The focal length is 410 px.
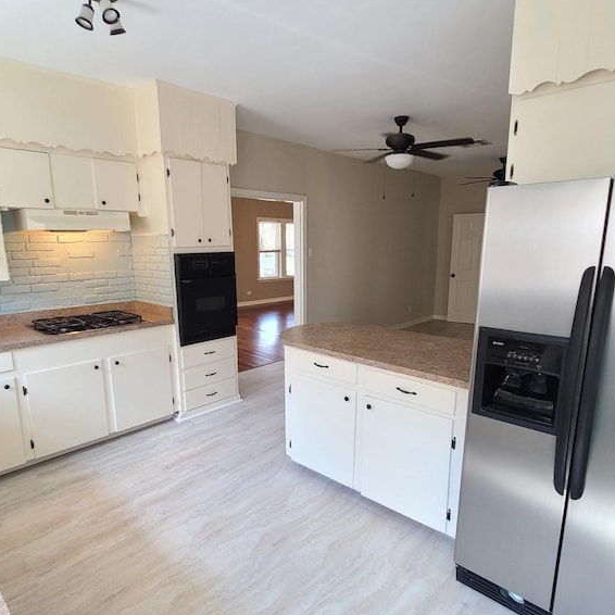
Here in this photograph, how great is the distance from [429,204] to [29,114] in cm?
638

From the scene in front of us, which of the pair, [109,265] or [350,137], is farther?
[350,137]

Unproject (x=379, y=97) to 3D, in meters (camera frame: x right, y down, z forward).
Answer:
(0.58, -1.70, 3.44)

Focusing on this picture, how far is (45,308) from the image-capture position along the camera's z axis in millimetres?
3306

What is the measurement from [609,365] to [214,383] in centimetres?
304

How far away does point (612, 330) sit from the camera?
137 cm

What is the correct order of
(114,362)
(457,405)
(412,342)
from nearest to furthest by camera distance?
(457,405) → (412,342) → (114,362)

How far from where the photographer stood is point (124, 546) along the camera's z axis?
2095 millimetres

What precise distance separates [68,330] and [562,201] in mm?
3033

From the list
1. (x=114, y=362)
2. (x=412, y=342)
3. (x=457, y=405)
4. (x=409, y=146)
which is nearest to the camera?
(x=457, y=405)

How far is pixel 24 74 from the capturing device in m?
2.78

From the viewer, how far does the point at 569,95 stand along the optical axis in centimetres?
173

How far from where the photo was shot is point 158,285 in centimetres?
355

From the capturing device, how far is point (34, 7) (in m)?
2.13

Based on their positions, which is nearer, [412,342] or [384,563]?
[384,563]

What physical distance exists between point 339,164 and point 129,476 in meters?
4.54

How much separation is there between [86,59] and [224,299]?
1.96 metres

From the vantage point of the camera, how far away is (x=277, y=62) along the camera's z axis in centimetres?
277

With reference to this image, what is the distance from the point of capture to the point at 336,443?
8.11 ft

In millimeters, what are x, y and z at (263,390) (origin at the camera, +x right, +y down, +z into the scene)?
(-462, 872, 4286)

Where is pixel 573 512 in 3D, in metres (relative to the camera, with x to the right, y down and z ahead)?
(0.97, 0.75, 1.51)

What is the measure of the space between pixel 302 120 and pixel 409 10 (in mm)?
1981

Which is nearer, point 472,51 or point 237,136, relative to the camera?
point 472,51
